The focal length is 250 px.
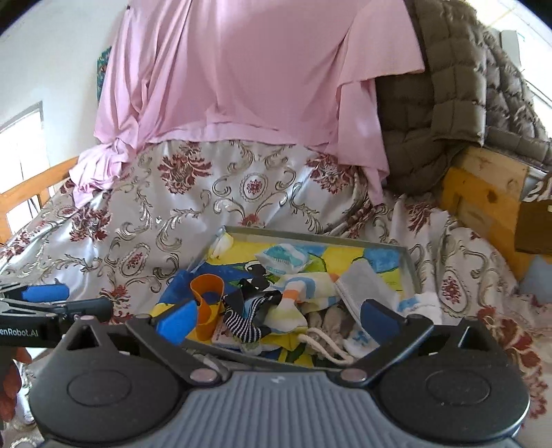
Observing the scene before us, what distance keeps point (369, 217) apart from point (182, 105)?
730 mm

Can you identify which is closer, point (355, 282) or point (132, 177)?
point (355, 282)

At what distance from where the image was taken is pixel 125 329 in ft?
0.246

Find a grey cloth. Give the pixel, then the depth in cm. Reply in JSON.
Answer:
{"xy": [362, 279], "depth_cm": 27.2}

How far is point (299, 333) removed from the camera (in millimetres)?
284

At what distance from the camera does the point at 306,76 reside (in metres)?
0.755

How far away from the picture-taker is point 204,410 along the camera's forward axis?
0.042m

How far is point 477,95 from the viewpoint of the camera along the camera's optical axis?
337 mm

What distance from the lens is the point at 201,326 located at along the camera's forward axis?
291 millimetres

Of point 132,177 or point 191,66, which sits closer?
point 132,177

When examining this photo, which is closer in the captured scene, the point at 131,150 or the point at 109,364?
the point at 109,364

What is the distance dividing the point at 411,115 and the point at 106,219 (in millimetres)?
762

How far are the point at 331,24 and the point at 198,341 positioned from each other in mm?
1001

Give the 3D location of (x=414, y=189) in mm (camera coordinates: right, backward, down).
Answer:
(336, -565, -125)

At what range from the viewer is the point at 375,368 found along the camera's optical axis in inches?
2.27

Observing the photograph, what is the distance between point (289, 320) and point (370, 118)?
1.739 feet

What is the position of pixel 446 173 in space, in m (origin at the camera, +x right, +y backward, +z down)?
(0.395, -0.499, -0.155)

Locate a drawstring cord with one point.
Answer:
(334, 347)

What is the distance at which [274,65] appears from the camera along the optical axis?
73.9 cm
